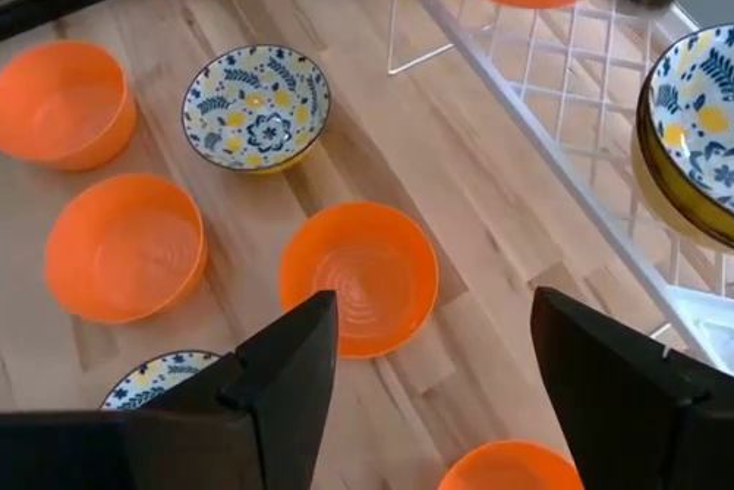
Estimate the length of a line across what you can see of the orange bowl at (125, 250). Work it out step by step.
Real span: about 11.8 cm
Opposite edges: (125, 175), (125, 320)
Apparent span = 320 - 175 = 145 px
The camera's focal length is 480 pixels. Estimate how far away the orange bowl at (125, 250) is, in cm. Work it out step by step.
Depth = focal length * real span / apparent span = 480 * 11.8 / 145 = 39.1 cm
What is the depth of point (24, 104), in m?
0.438
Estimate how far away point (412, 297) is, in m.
0.395
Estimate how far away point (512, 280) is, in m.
0.407
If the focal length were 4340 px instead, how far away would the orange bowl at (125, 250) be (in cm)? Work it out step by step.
Depth = focal length * real span / apparent span = 4340 * 11.8 / 145 = 353.2 cm
